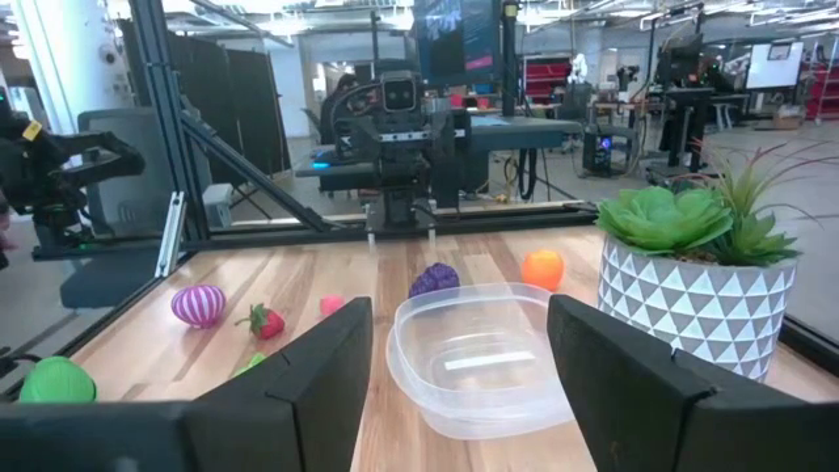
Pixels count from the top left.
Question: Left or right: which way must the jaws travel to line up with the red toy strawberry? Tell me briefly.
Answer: Going by the photo, left.

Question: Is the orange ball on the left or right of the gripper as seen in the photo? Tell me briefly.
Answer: Looks like right.

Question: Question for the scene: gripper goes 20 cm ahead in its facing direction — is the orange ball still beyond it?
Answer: yes

